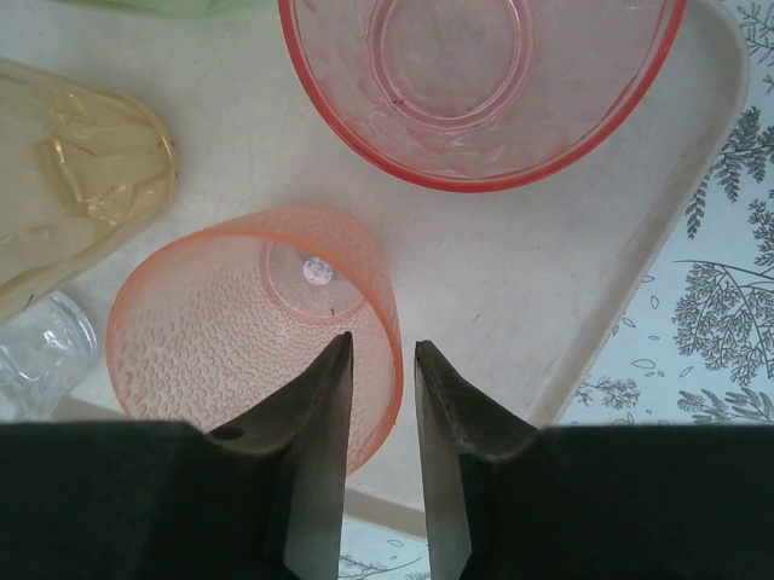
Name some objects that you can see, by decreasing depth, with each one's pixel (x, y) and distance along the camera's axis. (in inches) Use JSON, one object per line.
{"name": "clear glass", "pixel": [47, 349], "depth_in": 9.2}
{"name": "white tray", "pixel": [521, 290], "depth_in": 8.4}
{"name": "clear glass", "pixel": [465, 96], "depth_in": 7.3}
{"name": "clear glass", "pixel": [220, 318], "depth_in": 6.7}
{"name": "clear glass", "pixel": [84, 169], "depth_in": 5.4}

